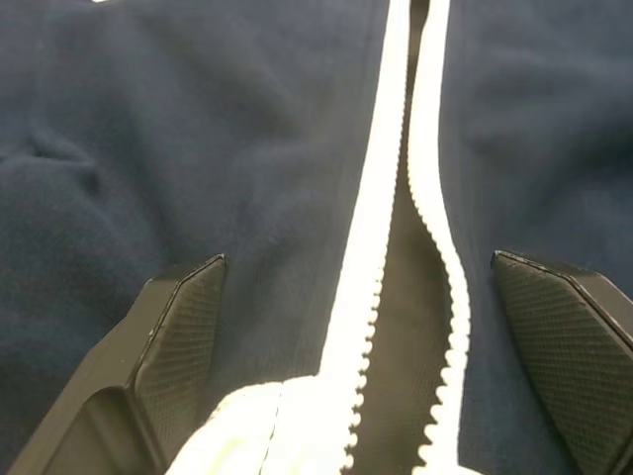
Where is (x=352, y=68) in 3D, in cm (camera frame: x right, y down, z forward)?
(1.2, -5.9, 13.4)

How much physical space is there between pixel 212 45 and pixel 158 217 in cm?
6.7

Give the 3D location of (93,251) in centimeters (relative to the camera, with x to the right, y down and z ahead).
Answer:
(-5.2, 0.3, 9.1)

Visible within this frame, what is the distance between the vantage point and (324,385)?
0.238ft

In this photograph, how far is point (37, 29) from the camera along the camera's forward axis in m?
0.136

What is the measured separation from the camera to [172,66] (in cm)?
12.9

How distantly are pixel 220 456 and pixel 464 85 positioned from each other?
127mm

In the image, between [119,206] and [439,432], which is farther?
[119,206]

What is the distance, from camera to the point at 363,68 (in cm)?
13.3

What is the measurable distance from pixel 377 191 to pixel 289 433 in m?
0.064

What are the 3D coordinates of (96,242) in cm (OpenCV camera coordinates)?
(-5.2, 0.1, 9.2)

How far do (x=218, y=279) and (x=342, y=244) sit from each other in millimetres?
32

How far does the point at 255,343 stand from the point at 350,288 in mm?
26

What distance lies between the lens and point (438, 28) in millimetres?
139

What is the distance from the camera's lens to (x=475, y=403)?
0.264 ft

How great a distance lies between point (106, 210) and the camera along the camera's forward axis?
0.100 m

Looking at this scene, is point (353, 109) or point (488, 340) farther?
point (353, 109)

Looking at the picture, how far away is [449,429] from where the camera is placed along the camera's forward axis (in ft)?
0.240

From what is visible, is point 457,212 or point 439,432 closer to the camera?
point 439,432

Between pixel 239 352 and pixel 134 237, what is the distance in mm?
40

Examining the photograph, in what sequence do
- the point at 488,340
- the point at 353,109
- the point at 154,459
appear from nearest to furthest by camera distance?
the point at 154,459, the point at 488,340, the point at 353,109

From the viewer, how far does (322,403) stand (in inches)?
2.75

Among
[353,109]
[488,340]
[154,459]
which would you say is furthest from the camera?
[353,109]
